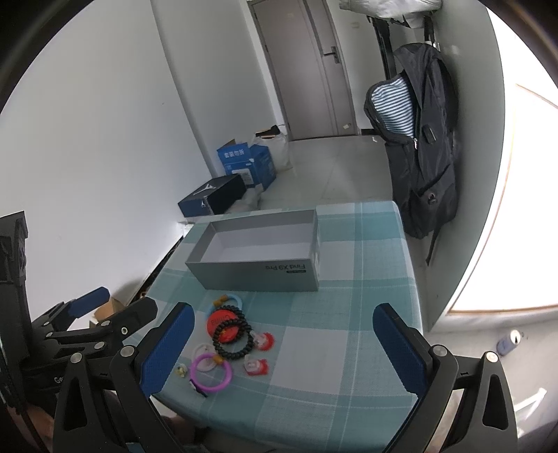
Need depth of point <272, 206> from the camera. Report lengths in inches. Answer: 52.1 in
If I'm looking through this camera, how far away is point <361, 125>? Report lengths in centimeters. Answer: 202.7 cm
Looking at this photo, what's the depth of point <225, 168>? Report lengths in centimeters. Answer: 148.1 cm
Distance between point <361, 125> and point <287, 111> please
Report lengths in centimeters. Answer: 86.6 cm
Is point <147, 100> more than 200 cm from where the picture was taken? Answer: No
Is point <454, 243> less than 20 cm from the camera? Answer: No
